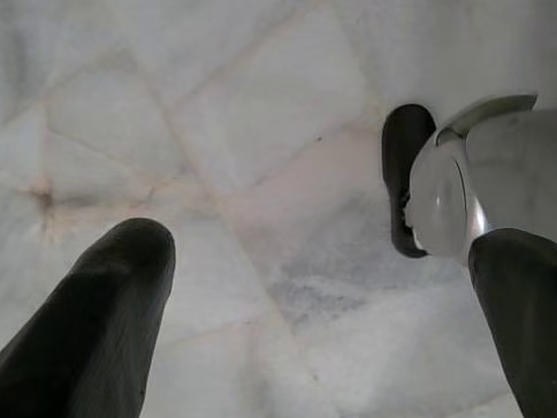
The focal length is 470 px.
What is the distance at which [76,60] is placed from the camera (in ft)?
2.066

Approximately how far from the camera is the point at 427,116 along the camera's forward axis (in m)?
0.572

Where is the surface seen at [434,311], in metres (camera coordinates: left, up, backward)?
(-0.208, -0.137, -0.613)

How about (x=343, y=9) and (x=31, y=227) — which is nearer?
(x=343, y=9)

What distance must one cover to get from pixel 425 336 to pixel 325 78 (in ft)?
1.193

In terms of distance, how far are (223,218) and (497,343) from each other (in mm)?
555

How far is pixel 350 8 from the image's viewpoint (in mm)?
575

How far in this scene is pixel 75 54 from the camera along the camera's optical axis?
0.628 metres

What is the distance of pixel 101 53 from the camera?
624 mm

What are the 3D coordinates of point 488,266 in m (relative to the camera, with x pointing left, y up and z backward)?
(-0.043, -0.012, -0.093)

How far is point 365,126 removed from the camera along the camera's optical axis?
592mm

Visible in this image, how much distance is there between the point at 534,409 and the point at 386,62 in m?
0.551

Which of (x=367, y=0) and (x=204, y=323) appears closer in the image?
(x=367, y=0)

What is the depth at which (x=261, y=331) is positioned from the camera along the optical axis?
64.9 centimetres

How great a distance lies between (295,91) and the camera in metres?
0.598

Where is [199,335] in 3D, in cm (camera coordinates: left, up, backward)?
(11.1, -18.0, -66.3)

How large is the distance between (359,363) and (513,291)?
0.593m

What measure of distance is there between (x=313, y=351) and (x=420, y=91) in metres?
0.372

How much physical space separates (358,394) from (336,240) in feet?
0.729

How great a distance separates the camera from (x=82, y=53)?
62.7 centimetres
